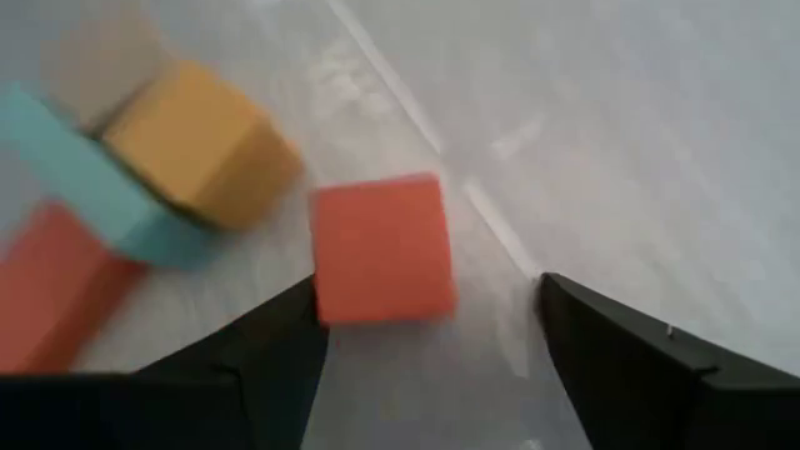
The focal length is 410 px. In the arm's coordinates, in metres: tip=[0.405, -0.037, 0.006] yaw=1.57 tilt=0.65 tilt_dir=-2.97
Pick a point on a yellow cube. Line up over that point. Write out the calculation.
Yellow cube: pixel (200, 143)
Spot straight below the gripper: (438, 292)
Offset right in the picture ≈ -0.056 m
Offset up in the picture ≈ 0.033 m
Picture right, in the arm's axes = (cos(yaw), sin(yaw)) = (cos(1.57), sin(1.57)) = (0.001, 1.000)
Picture up, in the arm's axes = (-sin(yaw), cos(yaw)) = (-1.000, 0.001)
Move = offset right × picture right + offset up × picture up = -0.056 × (0.001, 1.000) + 0.033 × (-1.000, 0.001) = (-0.033, -0.056) m
Target = tip + move = (0.405, -0.037) + (-0.033, -0.056) = (0.372, -0.093) m
Distance to move = √((-0.033)² + (-0.056)²) = 0.065 m
Lined up before moving (within 0.02 m)? 0.065 ≥ 0.02, so no
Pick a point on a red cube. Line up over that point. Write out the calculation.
Red cube: pixel (380, 248)
Spot straight below the gripper: (438, 292)
Offset right in the picture ≈ -0.011 m
Offset up in the picture ≈ 0.006 m
Picture right, in the arm's axes = (cos(yaw), sin(yaw)) = (cos(1.57), sin(1.57)) = (0.001, 1.000)
Picture up, in the arm's axes = (-sin(yaw), cos(yaw)) = (-1.000, 0.001)
Move = offset right × picture right + offset up × picture up = -0.011 × (0.001, 1.000) + 0.006 × (-1.000, 0.001) = (-0.006, -0.011) m
Target = tip + move = (0.405, -0.037) + (-0.006, -0.011) = (0.399, -0.048) m
Distance to move = √((-0.006)² + (-0.011)²) = 0.013 m
Lined up before moving (within 0.02 m)? 0.013 < 0.02, so yes
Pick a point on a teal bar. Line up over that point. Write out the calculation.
Teal bar: pixel (75, 163)
Spot straight below the gripper: (438, 292)
Offset right in the picture ≈ -0.089 m
Offset up in the picture ≈ 0.029 m
Picture right, in the arm's axes = (cos(yaw), sin(yaw)) = (cos(1.57), sin(1.57)) = (0.001, 1.000)
Picture up, in the arm's axes = (-sin(yaw), cos(yaw)) = (-1.000, 0.001)
Move = offset right × picture right + offset up × picture up = -0.089 × (0.001, 1.000) + 0.029 × (-1.000, 0.001) = (-0.029, -0.089) m
Target = tip + move = (0.405, -0.037) + (-0.029, -0.089) = (0.376, -0.126) m
Distance to move = √((-0.029)² + (-0.089)²) = 0.094 m
Lined up before moving (within 0.02 m)? 0.094 ≥ 0.02, so no
